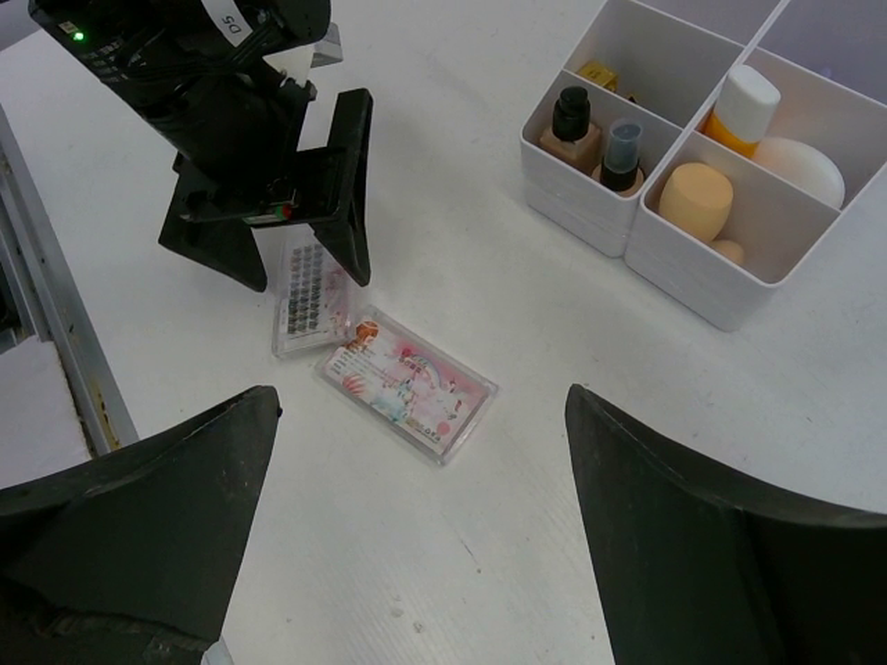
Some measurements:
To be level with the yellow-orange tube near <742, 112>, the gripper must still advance 8.0 in.
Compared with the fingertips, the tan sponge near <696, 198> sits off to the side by 6.0 in to the right.
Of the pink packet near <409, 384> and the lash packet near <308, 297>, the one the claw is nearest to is the pink packet.
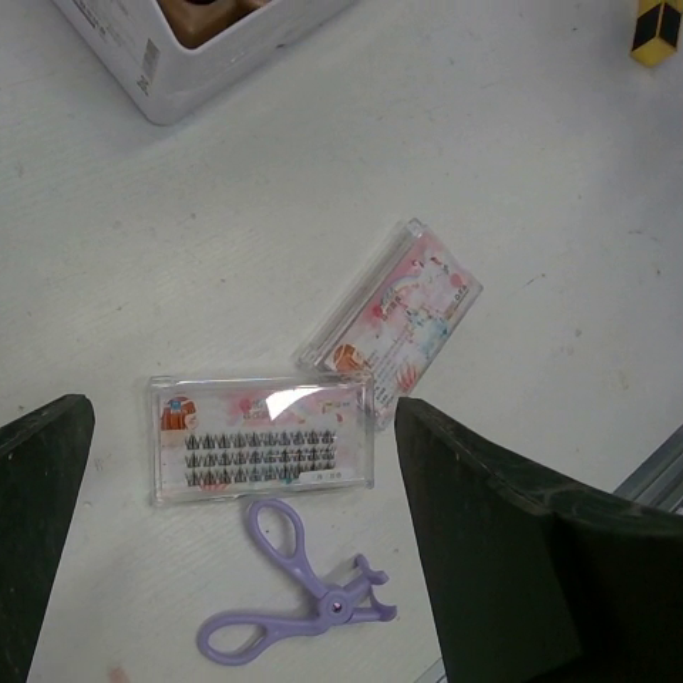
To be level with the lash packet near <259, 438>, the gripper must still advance 2.6 in.
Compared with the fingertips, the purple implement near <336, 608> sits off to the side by 1.8 in to the right.
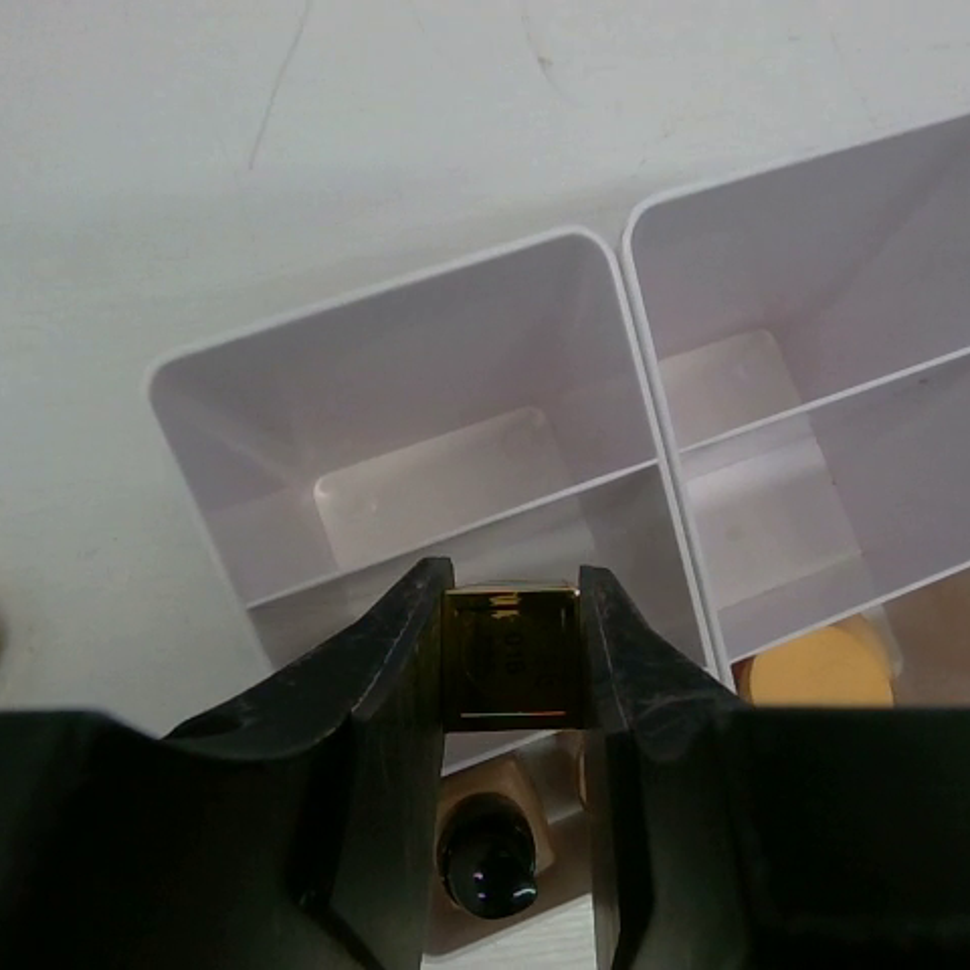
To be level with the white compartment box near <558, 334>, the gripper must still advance 2.9 in.
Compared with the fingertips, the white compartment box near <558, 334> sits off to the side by 0.3 in to the right.
